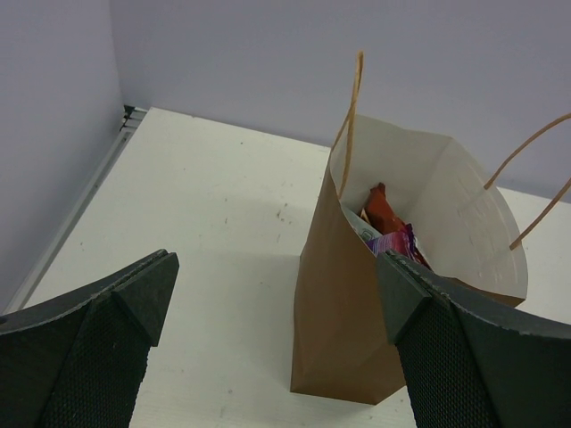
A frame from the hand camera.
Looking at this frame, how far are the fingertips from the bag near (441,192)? about 31.0 cm
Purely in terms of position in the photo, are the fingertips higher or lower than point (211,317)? higher
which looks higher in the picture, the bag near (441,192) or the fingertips the bag near (441,192)
